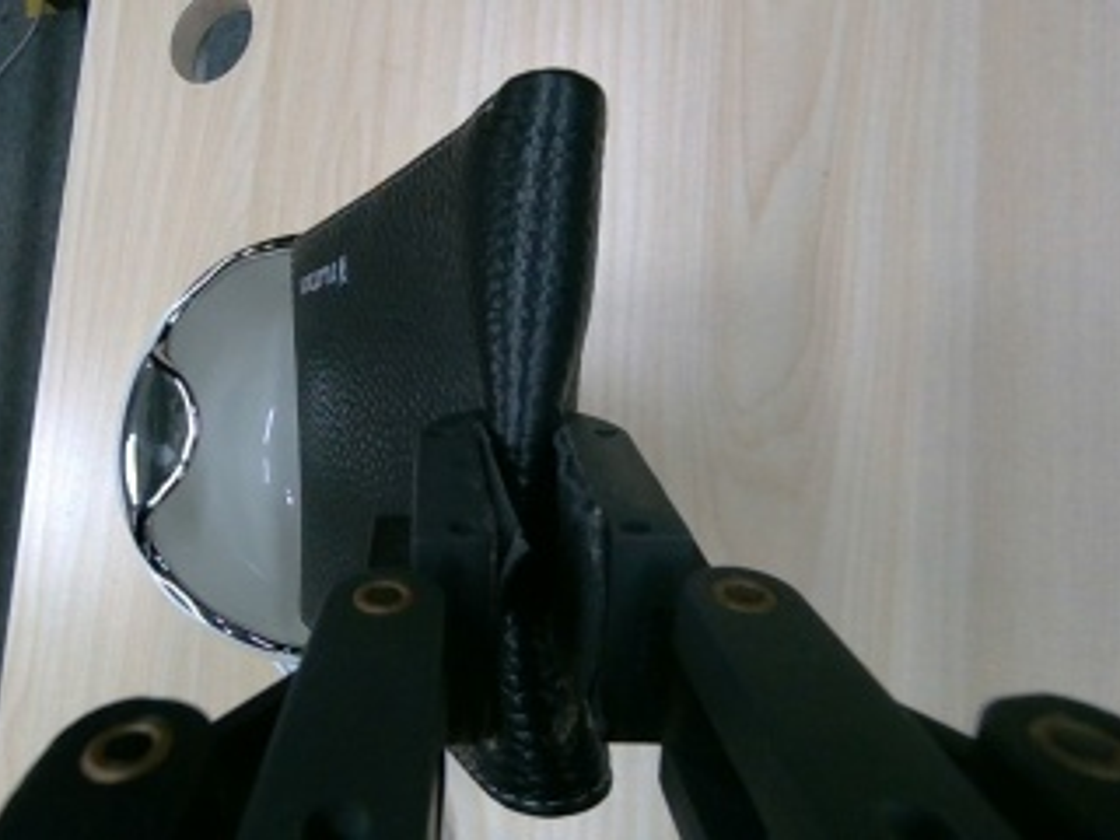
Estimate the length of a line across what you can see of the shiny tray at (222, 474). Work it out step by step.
True size ≈ 10.4 cm
Opposite edges: (203, 273), (216, 627)
Size in pixels = √((216 − 203)² + (627 − 273)²) = 354 px
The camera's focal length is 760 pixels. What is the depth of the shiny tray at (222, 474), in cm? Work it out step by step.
Depth = focal length × true size ÷ size in pixels = 760 × 10.4 ÷ 354 = 22.3 cm
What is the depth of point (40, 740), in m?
0.37
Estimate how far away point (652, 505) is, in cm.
8.5
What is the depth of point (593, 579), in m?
0.08
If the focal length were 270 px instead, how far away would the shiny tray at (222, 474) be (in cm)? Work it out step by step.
Depth = focal length × true size ÷ size in pixels = 270 × 10.4 ÷ 354 = 7.9 cm
